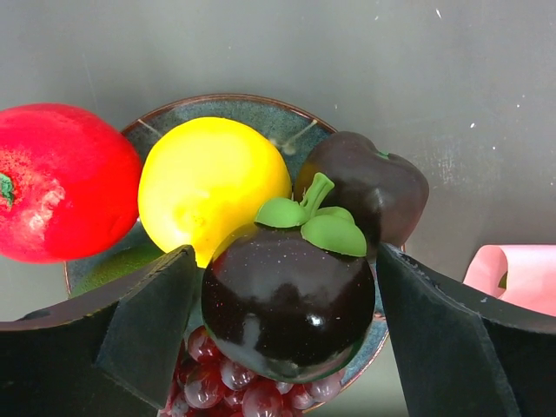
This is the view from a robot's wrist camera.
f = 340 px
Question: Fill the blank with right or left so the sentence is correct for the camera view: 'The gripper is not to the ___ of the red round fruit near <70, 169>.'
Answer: Left.

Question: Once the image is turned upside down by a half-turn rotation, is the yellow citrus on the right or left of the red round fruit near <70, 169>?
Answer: Left.

